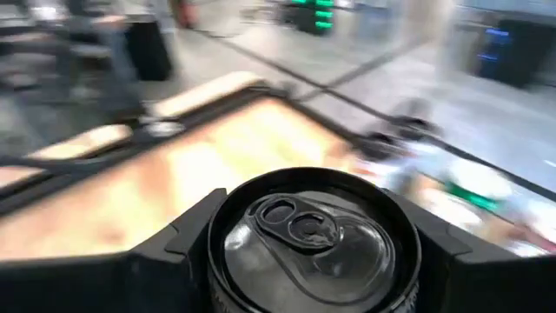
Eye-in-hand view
As far as I can tell, the can seen at (x=303, y=243) is 0.08 m from the camera.
From the lens, the spot at pixel (x=331, y=65) is about 2.92 m away.
The spot at pixel (x=397, y=13) has a depth from the camera of 3.65 m.
How much farther the spot at pixel (x=530, y=130) is than the spot at pixel (x=84, y=219) from the camera: 1.35 m.
Subtracting the depth of the spot at pixel (x=326, y=200) from that of the spot at pixel (x=367, y=20) gives 3.45 m.
